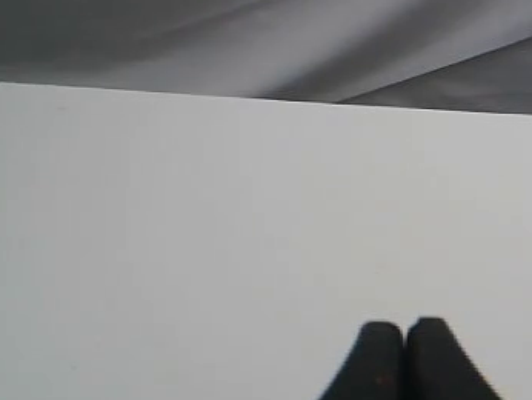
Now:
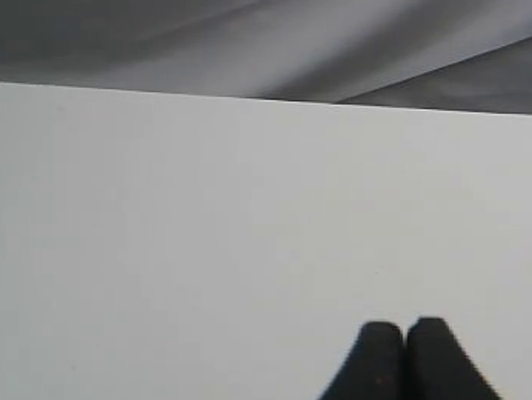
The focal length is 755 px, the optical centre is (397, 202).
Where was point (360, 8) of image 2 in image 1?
[360, 8]
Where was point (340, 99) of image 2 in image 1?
[340, 99]
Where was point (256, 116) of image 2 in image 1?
[255, 115]
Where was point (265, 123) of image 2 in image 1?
[265, 123]
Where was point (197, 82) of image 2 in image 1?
[197, 82]
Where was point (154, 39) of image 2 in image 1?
[154, 39]
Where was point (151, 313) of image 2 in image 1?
[150, 312]
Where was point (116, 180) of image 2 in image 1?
[115, 180]
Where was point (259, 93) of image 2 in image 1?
[259, 92]
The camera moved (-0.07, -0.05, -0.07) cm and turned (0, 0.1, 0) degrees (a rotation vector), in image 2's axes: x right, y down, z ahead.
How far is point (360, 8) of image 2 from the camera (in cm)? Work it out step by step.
Match in image 1: (360, 8)
Lens distortion: small
Corrected for the turn = (360, 8) rotated by (0, -0.1, 0) degrees = (359, 8)
Shift in x = 359 - 360 = -1 px, too small to triangulate
Depth: about 115.7 cm
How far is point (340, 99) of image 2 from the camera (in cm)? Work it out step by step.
Match in image 1: (340, 99)
Lens distortion: small
Corrected for the turn = (340, 99) rotated by (0, -0.1, 0) degrees = (339, 99)
Shift in x = 339 - 340 = -1 px, too small to triangulate
Depth: about 123.9 cm
